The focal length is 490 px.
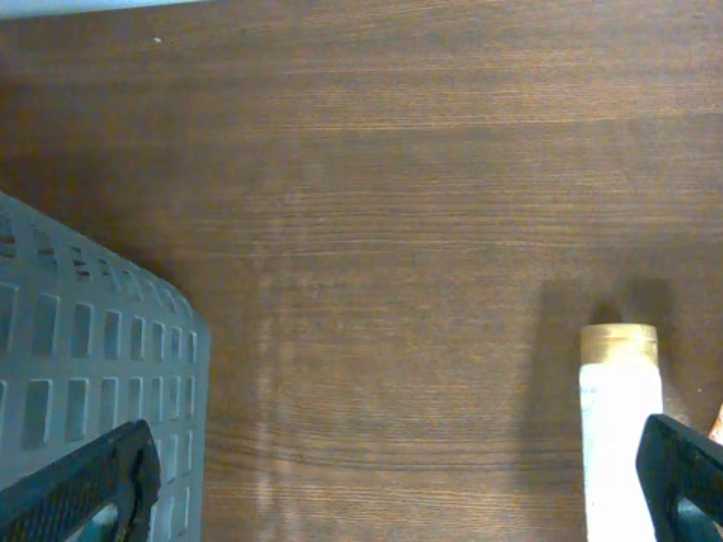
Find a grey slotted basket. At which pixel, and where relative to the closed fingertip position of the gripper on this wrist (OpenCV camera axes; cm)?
[39,362], offset (-14.1, 0.4, 11.9)

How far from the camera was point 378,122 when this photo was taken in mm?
423

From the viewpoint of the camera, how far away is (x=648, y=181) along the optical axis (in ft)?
1.196

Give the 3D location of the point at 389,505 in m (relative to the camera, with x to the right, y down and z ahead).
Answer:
(0.021, 0.171, 0.356)

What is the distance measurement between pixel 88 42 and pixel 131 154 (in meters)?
0.139

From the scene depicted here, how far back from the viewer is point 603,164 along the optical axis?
1.229 feet

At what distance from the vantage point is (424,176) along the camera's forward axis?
0.404 metres

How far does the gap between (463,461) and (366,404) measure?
3.25 inches

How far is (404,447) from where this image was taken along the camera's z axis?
36.2 cm

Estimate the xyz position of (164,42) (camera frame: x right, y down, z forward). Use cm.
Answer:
(-18.9, -22.1, 48.7)

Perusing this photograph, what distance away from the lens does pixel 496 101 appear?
404 millimetres

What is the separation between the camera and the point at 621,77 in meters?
0.386

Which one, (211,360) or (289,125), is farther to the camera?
(289,125)

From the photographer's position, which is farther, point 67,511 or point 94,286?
point 94,286

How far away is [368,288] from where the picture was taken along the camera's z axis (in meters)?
0.393

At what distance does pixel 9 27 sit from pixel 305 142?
35.4cm

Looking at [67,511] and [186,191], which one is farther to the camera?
[186,191]

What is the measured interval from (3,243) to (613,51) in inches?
17.13
